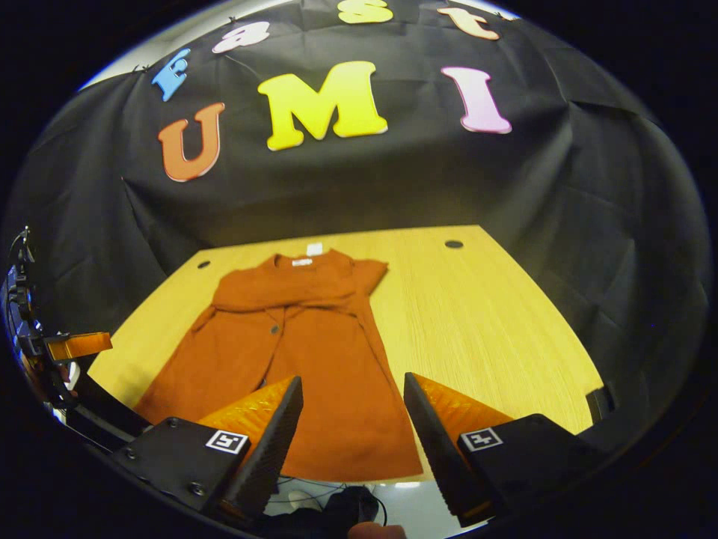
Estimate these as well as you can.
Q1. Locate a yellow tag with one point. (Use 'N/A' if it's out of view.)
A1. N/A

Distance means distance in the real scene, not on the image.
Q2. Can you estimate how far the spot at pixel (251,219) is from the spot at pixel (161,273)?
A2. 55.7 centimetres

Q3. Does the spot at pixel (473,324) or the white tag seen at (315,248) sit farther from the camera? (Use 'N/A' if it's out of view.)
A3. The white tag seen at (315,248)

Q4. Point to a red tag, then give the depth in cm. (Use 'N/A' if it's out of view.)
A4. N/A

